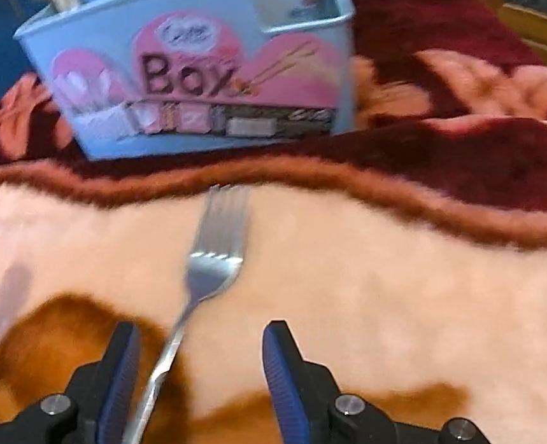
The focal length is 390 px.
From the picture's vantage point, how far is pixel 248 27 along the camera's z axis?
0.176 meters

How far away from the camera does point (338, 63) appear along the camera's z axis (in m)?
0.195

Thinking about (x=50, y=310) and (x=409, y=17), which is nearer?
(x=50, y=310)

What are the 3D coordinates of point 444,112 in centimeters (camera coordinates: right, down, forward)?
(12.1, -7.5, 24.5)

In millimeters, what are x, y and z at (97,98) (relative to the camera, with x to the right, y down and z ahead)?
(-104, -77, 211)

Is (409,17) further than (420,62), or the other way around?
(409,17)

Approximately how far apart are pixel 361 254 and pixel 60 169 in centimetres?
21.3

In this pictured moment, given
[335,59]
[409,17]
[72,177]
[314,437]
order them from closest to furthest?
[314,437], [335,59], [72,177], [409,17]

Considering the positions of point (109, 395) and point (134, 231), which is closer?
point (109, 395)

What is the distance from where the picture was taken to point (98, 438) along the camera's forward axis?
0.213 feet

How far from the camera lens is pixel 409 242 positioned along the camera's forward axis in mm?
168

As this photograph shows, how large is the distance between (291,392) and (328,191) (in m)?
0.123

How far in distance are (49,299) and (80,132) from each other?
0.121 meters

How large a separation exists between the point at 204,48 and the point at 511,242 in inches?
6.98

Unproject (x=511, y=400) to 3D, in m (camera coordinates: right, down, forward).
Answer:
(0.093, 0.064, 0.116)

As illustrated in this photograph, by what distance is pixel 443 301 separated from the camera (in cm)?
14.8

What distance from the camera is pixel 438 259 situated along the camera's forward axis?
160 millimetres

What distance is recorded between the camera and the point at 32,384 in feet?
0.474

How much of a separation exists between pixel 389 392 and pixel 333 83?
0.155 meters

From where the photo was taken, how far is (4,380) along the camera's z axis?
146mm

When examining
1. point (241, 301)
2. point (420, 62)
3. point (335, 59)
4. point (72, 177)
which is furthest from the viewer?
point (420, 62)

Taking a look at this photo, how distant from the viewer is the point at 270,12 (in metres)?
0.221

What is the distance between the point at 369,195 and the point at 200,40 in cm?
11.4
